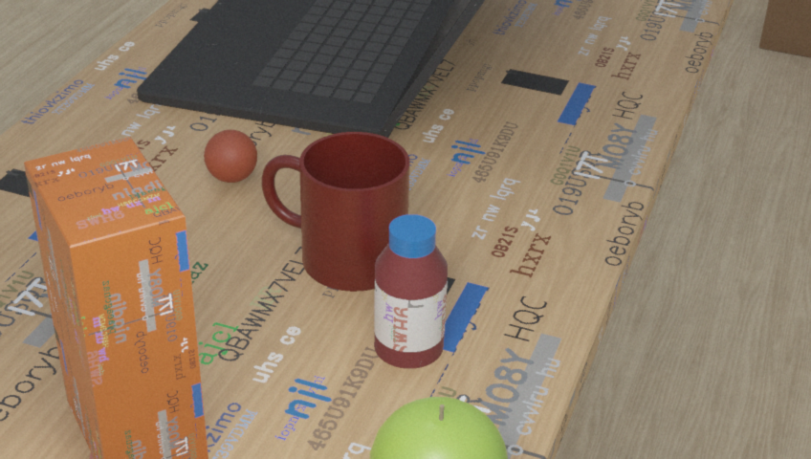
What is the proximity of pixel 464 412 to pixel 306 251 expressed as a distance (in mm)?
247

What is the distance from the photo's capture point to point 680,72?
1190 mm

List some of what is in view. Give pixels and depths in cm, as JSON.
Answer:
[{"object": "laptop", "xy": [310, 61], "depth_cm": 116.4}, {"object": "ball", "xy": [230, 156], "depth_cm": 99.0}]

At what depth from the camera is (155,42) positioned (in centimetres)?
121.4

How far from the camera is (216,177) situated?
1005 mm

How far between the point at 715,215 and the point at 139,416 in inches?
63.00

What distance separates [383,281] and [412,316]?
0.03 metres

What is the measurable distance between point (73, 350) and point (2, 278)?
0.703 ft

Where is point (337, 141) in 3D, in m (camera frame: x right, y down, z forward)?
(-0.050, -0.065, 0.918)

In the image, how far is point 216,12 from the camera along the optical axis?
1.24 meters

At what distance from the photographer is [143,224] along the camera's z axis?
0.66 m

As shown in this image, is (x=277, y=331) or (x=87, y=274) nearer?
(x=87, y=274)

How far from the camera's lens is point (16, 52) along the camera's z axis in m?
2.58

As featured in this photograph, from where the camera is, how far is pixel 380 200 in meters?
0.87

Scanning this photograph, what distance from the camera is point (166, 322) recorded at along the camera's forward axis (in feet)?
2.28

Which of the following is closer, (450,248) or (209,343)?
(209,343)

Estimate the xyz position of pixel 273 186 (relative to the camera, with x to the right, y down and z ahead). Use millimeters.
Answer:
(-98, -32, 933)

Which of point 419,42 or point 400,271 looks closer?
point 400,271
